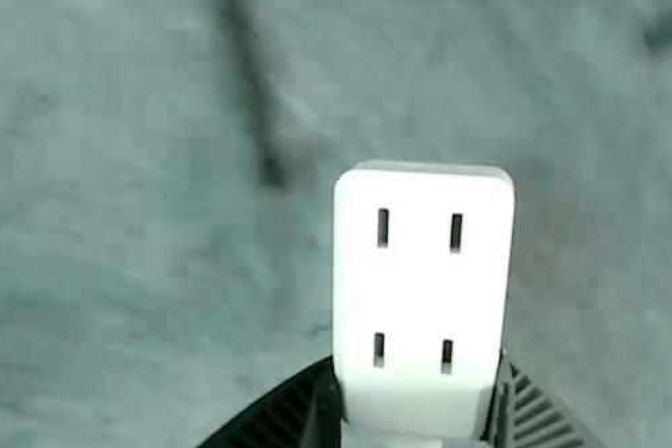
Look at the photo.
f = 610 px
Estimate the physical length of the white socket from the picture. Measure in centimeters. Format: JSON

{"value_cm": 5.6}

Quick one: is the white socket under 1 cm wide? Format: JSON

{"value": false}

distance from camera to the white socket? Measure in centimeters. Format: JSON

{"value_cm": 11.7}

